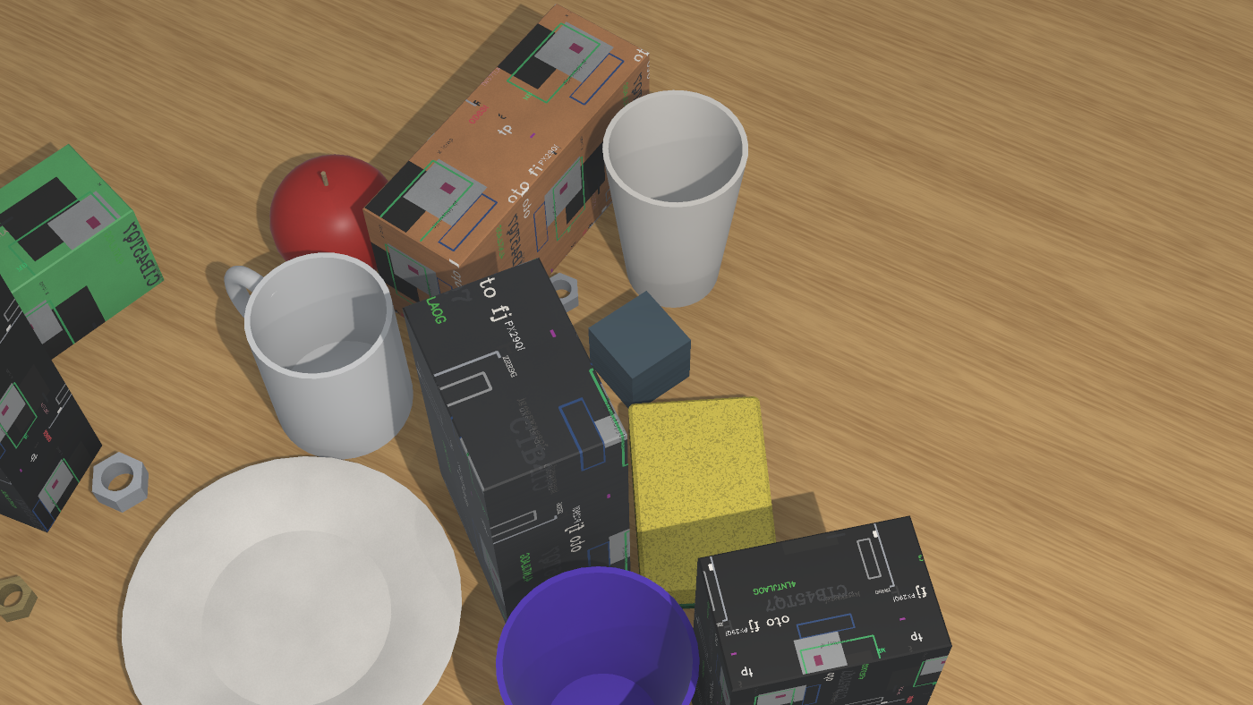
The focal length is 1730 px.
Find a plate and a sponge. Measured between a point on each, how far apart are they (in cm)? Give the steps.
Plate: at (294, 592), depth: about 88.8 cm
Sponge: at (697, 486), depth: about 88.9 cm
Offset in the image plane: about 21.5 cm
Depth offset = 88.9 - 88.8 = 0.1 cm
Straight-line distance = sqrt(offset in the image plane^2 + depth offset^2) = sqrt(21.5^2 + 0.1^2) = 21.5 cm
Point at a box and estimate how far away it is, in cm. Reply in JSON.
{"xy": [509, 164], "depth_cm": 90.7}
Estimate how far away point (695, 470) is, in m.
0.893
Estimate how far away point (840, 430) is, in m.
0.936
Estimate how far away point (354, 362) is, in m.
0.859
